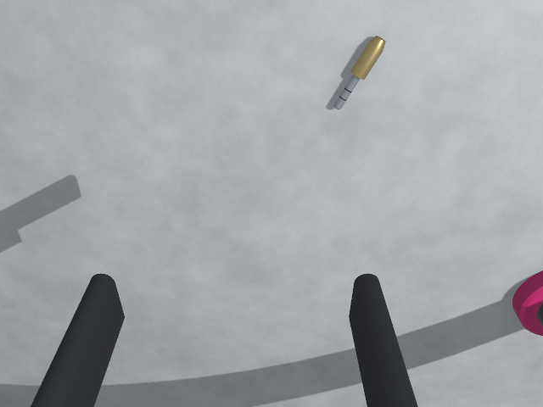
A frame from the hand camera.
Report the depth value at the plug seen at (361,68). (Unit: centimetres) 32.6 cm.
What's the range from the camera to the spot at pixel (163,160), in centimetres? 38.9 cm.
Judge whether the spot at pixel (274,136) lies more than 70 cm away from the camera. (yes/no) No.
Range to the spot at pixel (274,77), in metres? 0.344 m.
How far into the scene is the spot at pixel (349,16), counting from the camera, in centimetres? 31.7 cm.
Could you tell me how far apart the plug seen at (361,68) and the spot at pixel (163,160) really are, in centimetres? 18.9 cm.
